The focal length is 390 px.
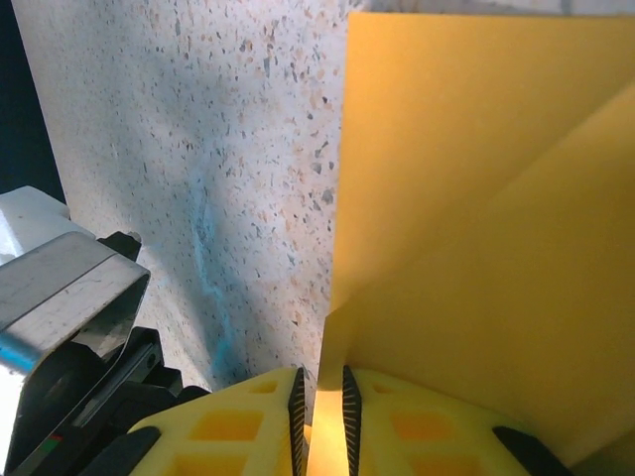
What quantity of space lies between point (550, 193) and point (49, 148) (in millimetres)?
615

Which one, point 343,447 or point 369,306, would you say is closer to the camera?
point 369,306

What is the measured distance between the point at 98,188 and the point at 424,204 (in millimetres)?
313

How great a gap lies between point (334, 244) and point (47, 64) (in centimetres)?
40.3

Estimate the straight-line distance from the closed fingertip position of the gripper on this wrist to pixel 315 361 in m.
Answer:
0.020

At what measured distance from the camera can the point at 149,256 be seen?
0.769ft

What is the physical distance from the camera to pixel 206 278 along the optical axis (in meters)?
0.166

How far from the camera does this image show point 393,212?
0.232ft

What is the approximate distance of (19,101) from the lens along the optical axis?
19.09 inches

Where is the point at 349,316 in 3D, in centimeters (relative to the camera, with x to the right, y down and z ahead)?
(0.7, 1.7, 8.8)

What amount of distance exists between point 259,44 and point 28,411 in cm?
9.7

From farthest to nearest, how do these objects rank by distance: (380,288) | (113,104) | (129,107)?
(113,104) → (129,107) → (380,288)

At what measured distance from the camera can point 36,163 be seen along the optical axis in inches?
20.35

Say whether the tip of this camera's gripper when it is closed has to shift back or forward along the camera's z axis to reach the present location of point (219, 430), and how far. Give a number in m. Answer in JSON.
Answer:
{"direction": "back", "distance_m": 0.023}

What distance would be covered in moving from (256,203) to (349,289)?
4.5 centimetres

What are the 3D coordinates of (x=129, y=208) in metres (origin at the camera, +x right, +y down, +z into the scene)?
(-0.119, -0.021, 0.243)

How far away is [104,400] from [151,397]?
0.016m

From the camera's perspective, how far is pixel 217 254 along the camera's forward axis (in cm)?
14.9

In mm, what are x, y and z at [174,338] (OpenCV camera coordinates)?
(-90, 60, 241)

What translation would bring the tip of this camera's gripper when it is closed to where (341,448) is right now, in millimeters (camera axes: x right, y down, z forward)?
(5, 22, 13)

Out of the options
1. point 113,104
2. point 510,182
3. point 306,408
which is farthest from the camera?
point 113,104

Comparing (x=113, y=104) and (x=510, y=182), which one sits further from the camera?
(x=113, y=104)

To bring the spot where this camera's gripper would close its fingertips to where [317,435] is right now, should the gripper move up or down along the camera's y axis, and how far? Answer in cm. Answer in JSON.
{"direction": "down", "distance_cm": 2.2}

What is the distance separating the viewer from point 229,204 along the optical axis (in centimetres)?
13.0

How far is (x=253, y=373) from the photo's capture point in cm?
15.3

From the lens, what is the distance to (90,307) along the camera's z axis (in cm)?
8.4
